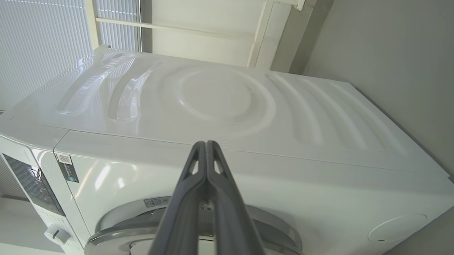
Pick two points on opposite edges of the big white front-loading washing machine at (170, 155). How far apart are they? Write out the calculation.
Actual span ≈ 70.8 cm
Edges: (3, 155), (428, 156)
Span in pixels = sqrt((428 - 3)^2 + (156 - 155)^2) = 425 px
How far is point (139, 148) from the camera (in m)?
0.305
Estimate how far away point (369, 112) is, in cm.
44.5
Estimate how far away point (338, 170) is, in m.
0.307
